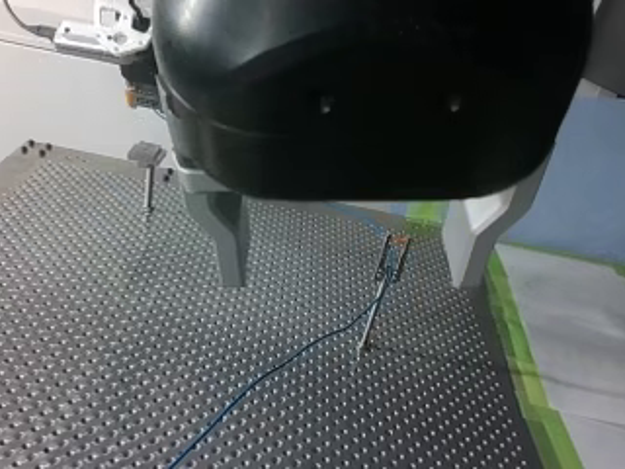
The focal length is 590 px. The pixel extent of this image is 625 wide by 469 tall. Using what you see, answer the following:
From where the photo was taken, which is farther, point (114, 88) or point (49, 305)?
point (114, 88)

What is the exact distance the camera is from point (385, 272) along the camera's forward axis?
2.305 ft

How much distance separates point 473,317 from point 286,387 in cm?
33.7

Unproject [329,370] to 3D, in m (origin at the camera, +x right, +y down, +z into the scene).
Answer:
(0.020, 0.162, 0.705)

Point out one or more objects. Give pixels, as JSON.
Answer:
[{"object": "clip post", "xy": [383, 284]}]

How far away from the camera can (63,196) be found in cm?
91.7

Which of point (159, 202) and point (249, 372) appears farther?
point (159, 202)

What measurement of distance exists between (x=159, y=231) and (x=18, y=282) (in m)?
0.220

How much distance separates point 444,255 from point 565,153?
54.4cm

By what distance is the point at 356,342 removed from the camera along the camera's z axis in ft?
2.494

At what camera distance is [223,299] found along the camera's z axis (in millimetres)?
779

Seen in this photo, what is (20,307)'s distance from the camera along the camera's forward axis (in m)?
0.685

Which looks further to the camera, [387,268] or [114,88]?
[114,88]

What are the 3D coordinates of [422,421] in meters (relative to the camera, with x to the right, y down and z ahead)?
(0.125, 0.211, 0.667)

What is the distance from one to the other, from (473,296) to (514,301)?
0.229ft

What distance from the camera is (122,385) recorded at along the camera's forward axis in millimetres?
617

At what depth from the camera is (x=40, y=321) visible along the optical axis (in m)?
0.673

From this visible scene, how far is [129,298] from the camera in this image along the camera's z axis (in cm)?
74.4
